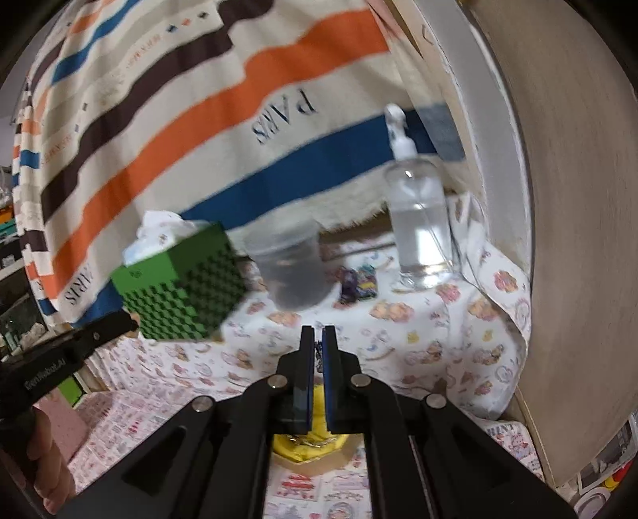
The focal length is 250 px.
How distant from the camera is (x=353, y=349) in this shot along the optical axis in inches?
10.99

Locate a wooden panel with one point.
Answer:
[578, 240]

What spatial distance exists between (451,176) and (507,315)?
0.600ft

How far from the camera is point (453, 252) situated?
0.266m

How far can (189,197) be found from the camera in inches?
13.58

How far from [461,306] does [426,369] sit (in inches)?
4.12

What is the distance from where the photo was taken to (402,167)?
24.1cm

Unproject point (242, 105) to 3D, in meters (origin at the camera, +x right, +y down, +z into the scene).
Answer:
(-0.107, -0.233, 0.280)

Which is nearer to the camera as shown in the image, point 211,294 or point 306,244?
point 306,244

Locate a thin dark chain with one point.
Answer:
[318,351]

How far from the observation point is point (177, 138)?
291mm

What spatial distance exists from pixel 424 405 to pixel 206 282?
1.026 feet

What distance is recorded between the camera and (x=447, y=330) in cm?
25.2

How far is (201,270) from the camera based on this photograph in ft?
1.007

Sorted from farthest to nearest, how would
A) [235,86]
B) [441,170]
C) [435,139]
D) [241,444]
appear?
[235,86]
[441,170]
[435,139]
[241,444]

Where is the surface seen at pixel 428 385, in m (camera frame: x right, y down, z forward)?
(0.158, 0.164, 0.292)

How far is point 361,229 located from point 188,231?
0.258 meters

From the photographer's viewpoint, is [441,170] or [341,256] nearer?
[441,170]

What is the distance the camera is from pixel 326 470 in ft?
0.676
